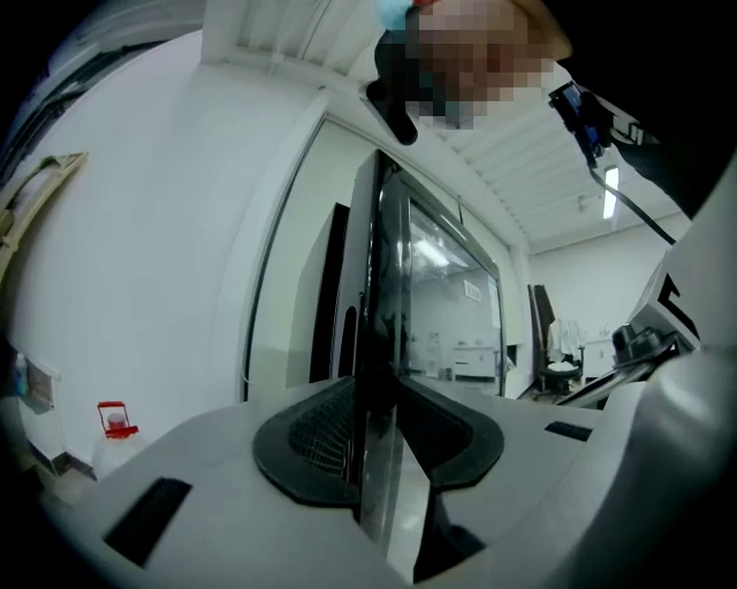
Point <255, 298> has a depth from the camera of 68.3 cm.
Comparing point <357, 137> with point <267, 186>, the nearer to the camera is point <267, 186>.
Relative to the camera, point <491, 243> sits at a depth of 265.6 cm.
